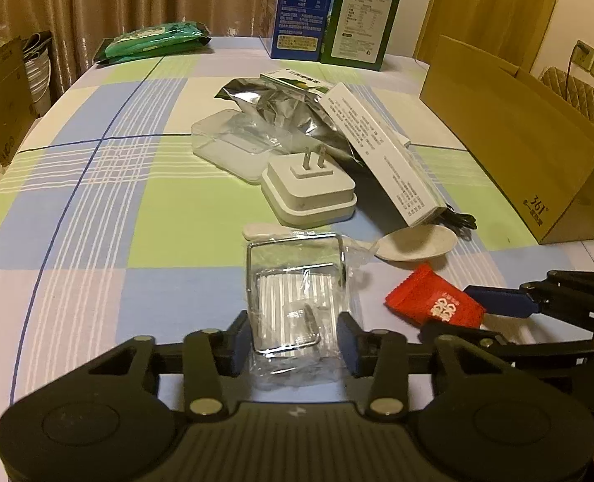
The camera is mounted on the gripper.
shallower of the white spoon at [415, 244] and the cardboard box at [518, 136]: white spoon
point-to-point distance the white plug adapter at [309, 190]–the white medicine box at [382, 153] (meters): 0.058
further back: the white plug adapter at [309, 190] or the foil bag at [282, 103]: foil bag
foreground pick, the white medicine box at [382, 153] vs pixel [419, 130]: white medicine box at [382, 153]
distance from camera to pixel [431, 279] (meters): 0.188
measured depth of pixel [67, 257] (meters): 0.180
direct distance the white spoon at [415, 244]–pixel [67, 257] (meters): 0.259
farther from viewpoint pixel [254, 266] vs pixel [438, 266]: pixel [438, 266]
